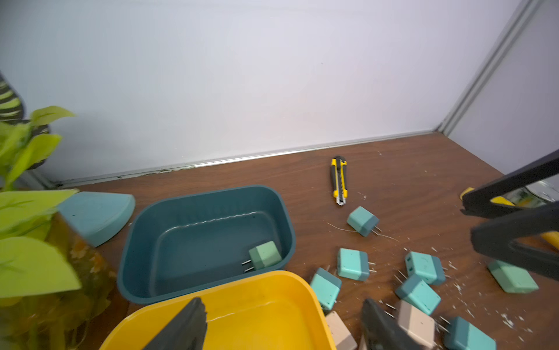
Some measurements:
How far does the arm still need to advance before the fingertips are even with the teal plug at pixel <325, 283> (mm)? Leave out the unit. 144
In this image, is the teal-blue plug at pixel <414, 292> less than 240 millimeters from the tips of the fingers? Answer yes or no. no
After going 230 millimeters forward, am I still short of the yellow box at pixel <265, 311>? Answer yes or no. no
How far is the blue bin at pixel <193, 236> from where the fingertips are (mm)? Leave out the unit. 319
